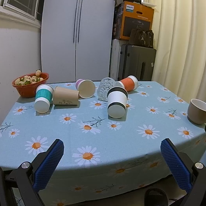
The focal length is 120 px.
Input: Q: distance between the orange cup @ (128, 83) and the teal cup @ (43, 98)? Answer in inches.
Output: Approximately 13.9 in.
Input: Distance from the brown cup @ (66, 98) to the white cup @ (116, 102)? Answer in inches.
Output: About 6.8 in.
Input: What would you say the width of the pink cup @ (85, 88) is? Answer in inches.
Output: 3.0 in, roughly.
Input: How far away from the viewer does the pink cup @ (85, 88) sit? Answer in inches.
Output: The camera is 18.2 in from the pink cup @ (85, 88).
